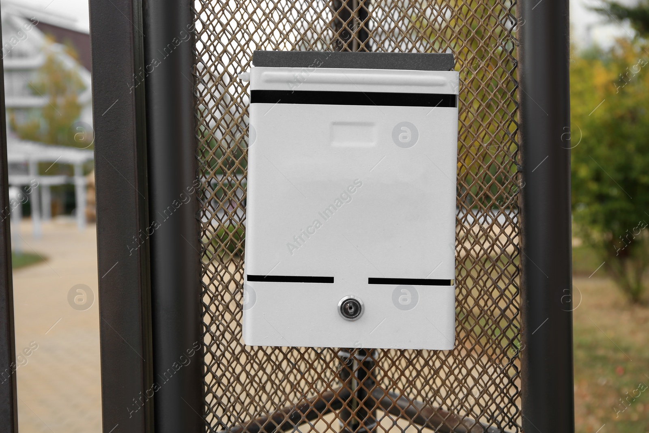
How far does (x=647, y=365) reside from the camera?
6191mm

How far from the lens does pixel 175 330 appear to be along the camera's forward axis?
1622 mm

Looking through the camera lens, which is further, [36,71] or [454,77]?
[36,71]

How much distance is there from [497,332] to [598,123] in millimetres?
4759

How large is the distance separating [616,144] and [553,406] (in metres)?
7.06

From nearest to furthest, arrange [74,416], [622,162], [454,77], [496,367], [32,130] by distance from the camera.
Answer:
[454,77] → [496,367] → [74,416] → [622,162] → [32,130]

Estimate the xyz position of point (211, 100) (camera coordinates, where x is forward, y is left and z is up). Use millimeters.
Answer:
(1866, 418, 428)

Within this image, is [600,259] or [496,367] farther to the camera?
[600,259]

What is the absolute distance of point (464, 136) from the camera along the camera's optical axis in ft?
5.88

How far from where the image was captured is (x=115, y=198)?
1.60 m

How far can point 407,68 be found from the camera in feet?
4.71

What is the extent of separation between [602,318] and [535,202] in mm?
7306

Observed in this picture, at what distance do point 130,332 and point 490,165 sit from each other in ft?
4.17

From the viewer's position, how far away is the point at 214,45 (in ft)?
5.42

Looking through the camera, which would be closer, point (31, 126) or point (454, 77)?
point (454, 77)

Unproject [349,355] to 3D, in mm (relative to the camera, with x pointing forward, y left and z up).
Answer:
(1687, -83, -464)

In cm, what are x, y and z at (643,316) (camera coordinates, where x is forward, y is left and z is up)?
(749, -475, -149)

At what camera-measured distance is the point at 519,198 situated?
1673mm

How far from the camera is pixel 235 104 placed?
5.47ft

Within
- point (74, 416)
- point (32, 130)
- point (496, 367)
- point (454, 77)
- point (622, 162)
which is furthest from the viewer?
point (32, 130)

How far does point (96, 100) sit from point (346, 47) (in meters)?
0.82

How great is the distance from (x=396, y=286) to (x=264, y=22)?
3.16 feet

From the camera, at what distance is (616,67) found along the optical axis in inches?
324
